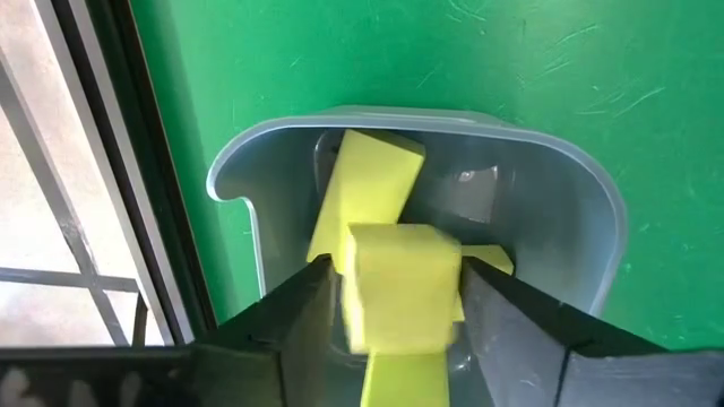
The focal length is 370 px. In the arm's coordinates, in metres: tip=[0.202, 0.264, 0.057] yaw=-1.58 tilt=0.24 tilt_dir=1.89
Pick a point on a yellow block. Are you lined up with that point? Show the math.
Yellow block: at (402, 284)
Spot straight below the gripper: (398, 270)
Offset right in the picture ≈ 0.002 m
Offset up in the picture ≈ 0.003 m
Picture right, in the arm's axes = (cos(yaw), sin(yaw)) = (cos(-1.58), sin(-1.58)) = (-0.009, -1.000)
Picture up, in the arm's axes = (-sin(yaw), cos(yaw)) = (1.000, -0.009)
Move = offset right × picture right + offset up × picture up = 0.002 × (-0.009, -1.000) + 0.003 × (1.000, -0.009) = (0.003, -0.002) m
New position = tip + move = (0.202, 0.264) + (0.003, -0.002) = (0.205, 0.262) m
Distance to move = √(0.003² + (-0.002)²) = 0.004 m
Lined up (within 0.02 m)? 0.004 < 0.02, so yes
